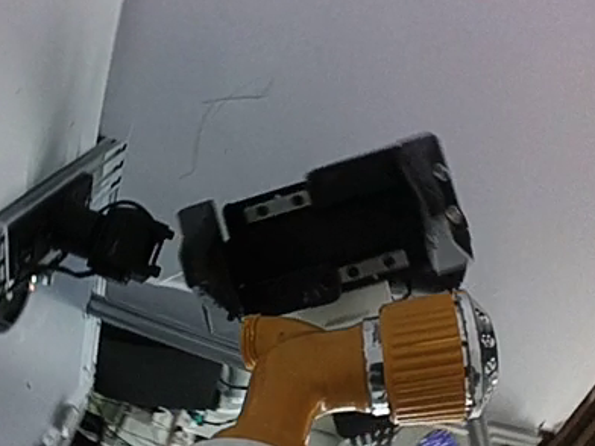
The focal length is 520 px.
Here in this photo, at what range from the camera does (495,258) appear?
30.19 inches

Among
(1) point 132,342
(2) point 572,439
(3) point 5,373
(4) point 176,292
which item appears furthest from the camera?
(2) point 572,439

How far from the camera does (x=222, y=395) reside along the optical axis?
2125mm

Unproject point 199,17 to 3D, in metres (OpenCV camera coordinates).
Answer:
(-0.129, -0.281, 0.659)

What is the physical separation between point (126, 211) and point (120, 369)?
3.477ft

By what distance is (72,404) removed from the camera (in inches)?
35.98

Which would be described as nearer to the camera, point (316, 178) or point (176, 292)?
point (316, 178)

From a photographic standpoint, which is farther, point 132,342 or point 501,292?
point 132,342

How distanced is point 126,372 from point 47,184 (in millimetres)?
1073

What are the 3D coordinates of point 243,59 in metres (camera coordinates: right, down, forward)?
(-0.071, -0.223, 0.680)

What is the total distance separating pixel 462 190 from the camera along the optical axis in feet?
2.392

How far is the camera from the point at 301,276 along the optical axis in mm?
265

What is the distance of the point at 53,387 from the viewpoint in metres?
0.783

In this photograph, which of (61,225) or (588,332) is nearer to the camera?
(61,225)

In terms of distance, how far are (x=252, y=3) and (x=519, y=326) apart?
65.8cm

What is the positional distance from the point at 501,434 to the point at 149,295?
2.334ft

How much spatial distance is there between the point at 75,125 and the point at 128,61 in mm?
137

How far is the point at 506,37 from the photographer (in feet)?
2.083

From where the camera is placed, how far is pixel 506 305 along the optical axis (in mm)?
798

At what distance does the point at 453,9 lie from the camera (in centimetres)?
62.8

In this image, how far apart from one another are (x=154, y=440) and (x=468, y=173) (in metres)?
2.642

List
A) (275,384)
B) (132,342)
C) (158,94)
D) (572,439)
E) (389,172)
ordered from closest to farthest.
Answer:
(275,384) → (389,172) → (158,94) → (132,342) → (572,439)

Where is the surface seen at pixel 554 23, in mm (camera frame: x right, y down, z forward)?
(359, -269, 618)
